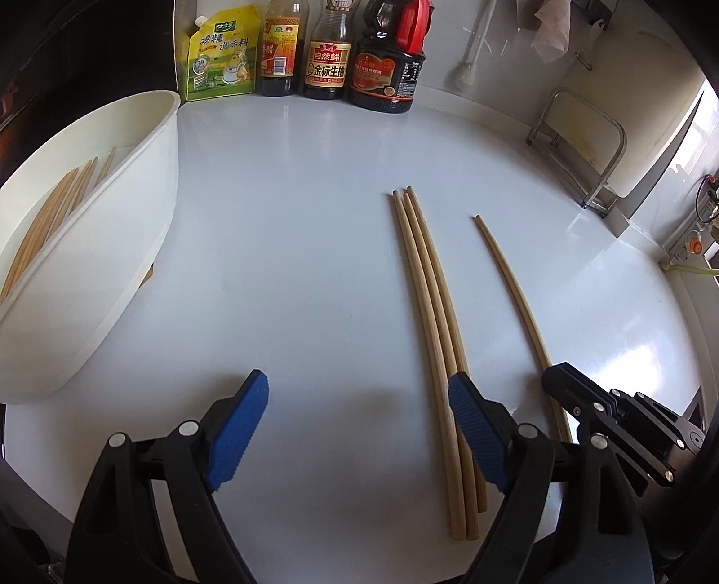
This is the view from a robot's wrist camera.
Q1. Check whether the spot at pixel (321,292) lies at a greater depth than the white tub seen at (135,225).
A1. Yep

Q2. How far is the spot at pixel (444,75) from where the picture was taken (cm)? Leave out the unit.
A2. 34.8

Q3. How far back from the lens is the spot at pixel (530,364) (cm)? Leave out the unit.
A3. 15.3

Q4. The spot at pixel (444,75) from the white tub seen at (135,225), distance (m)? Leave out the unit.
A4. 0.513

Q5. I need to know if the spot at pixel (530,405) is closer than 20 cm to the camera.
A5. Yep

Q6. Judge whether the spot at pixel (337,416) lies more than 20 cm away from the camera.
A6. Nope

